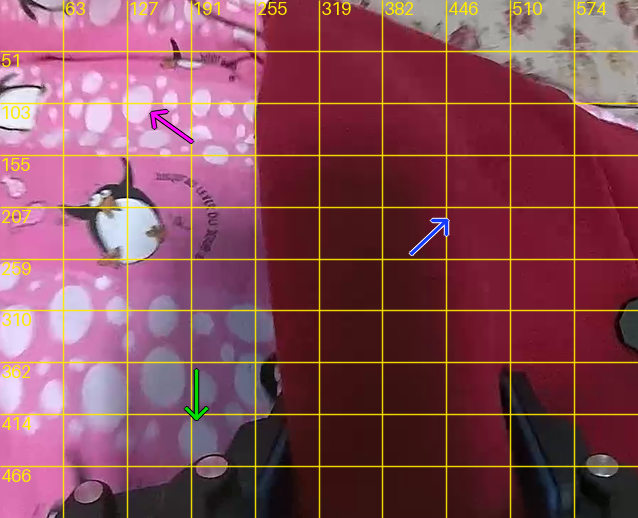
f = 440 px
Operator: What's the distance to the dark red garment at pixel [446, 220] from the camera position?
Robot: approximately 10.1 cm
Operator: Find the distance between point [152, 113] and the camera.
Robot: approximately 22.6 cm
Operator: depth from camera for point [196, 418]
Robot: approximately 14.1 cm
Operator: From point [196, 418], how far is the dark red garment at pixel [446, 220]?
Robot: approximately 10.6 cm
